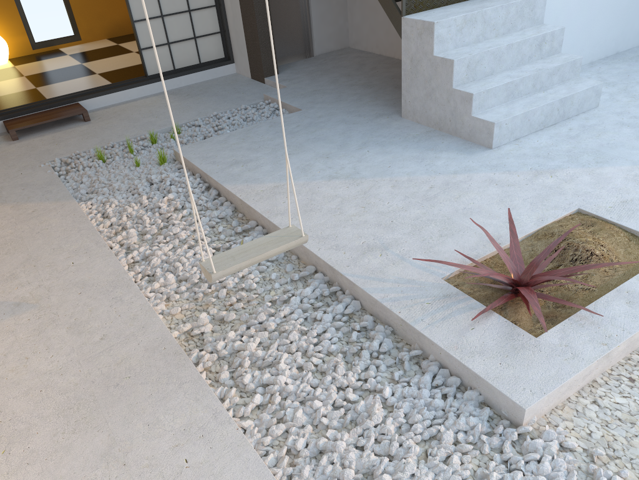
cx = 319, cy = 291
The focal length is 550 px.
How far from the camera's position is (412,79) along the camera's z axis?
4118mm

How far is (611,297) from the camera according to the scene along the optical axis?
7.79ft

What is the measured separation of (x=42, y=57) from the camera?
7200mm

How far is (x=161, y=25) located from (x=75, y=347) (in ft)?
14.3

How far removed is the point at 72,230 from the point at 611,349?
3045 mm

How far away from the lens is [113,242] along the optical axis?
337 cm

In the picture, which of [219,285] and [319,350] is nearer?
[319,350]

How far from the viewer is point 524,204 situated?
10.1ft

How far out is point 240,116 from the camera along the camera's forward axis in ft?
16.2

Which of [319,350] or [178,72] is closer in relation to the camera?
[319,350]

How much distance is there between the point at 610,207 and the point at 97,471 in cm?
280

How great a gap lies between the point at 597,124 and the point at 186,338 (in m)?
3.25

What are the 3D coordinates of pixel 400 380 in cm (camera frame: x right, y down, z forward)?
(33, 36, 221)

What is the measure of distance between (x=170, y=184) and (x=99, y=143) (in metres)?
1.22

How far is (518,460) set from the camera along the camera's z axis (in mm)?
1858

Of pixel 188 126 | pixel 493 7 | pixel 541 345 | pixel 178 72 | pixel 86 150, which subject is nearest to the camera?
pixel 541 345

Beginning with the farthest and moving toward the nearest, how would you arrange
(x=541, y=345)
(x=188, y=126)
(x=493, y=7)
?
(x=188, y=126) > (x=493, y=7) > (x=541, y=345)

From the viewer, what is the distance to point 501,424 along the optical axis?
201 centimetres

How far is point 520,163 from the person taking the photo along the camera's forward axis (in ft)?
11.6

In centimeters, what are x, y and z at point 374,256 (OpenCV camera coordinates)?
(28, -18, 280)

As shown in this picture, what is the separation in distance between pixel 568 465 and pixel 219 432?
48.0 inches

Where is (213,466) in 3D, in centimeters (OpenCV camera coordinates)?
(-37, 61, 192)
